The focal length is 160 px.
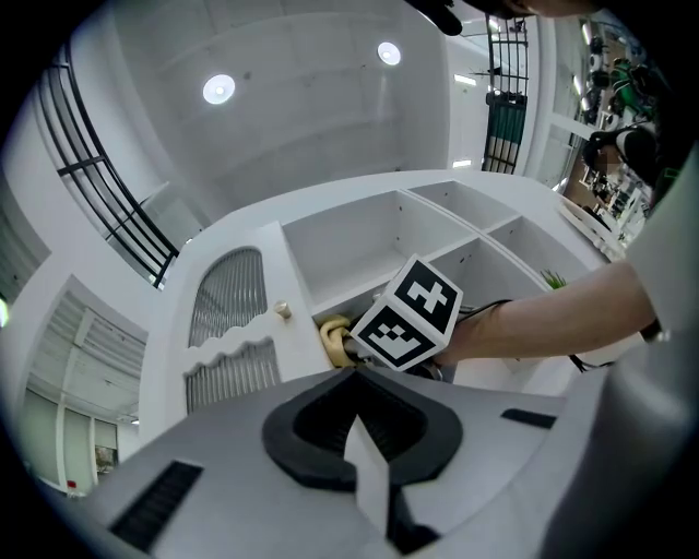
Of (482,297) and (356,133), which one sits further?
(356,133)

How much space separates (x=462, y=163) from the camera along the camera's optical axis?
309.2cm

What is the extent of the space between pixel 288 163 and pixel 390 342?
3529 millimetres

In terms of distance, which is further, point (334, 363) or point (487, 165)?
point (487, 165)

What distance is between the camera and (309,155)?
2.60 metres

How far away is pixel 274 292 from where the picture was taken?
25.8 centimetres

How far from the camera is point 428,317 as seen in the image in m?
0.12

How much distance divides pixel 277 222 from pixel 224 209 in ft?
10.81

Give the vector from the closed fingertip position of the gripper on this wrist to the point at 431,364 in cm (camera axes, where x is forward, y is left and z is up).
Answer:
(7.1, -9.1, -4.9)

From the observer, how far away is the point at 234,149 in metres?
1.98

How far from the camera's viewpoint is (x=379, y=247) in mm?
627

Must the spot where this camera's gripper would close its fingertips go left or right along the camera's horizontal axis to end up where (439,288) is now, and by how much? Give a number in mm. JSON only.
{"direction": "right", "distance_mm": 70}

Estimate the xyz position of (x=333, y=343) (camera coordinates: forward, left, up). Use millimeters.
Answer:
(227, 27, -88)

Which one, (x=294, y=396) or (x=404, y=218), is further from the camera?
(x=404, y=218)

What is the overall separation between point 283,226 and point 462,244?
451 mm

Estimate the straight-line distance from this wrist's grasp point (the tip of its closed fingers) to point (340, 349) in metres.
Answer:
0.12

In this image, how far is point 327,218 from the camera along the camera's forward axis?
475 millimetres

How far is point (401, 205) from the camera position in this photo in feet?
1.70

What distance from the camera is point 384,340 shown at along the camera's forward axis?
0.14m

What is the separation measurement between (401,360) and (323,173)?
3.62 meters

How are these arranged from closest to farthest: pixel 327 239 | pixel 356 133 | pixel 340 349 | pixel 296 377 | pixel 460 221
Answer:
1. pixel 296 377
2. pixel 340 349
3. pixel 460 221
4. pixel 327 239
5. pixel 356 133

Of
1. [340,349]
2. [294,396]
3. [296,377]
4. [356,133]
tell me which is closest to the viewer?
[294,396]

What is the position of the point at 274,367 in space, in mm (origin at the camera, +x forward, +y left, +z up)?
(184, 98, -108)

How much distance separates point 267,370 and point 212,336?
133 millimetres

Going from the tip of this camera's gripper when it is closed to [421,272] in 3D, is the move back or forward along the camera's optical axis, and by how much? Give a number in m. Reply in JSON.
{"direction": "forward", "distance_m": 0.032}

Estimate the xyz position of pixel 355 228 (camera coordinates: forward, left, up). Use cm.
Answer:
(53.4, -1.1, 17.8)

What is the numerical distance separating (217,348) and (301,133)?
138.39 inches
